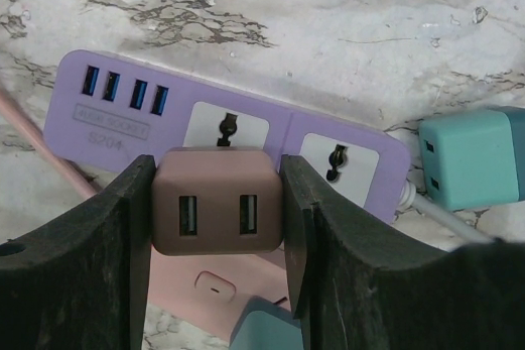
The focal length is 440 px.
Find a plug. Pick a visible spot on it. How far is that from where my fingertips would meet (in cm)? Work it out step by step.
Where the fingertips would meet: pixel (221, 164), depth ≈ 14.9 cm
Plug: pixel (480, 145), depth ≈ 19.1 cm
Ahead = object depth − fingertip depth = 19.1 − 14.9 = 4.2 cm
Right of the fingertips ≈ 11.2 cm
Down from the fingertips ≈ -0.3 cm
Distance = √(ahead² + right² + down²) = √(4.2² + 11.2² + (-0.3)²) = 12.0 cm
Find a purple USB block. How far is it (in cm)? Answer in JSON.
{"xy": [121, 107], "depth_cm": 18.9}
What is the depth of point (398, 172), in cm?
18.8
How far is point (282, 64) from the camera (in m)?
0.216
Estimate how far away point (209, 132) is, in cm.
18.9
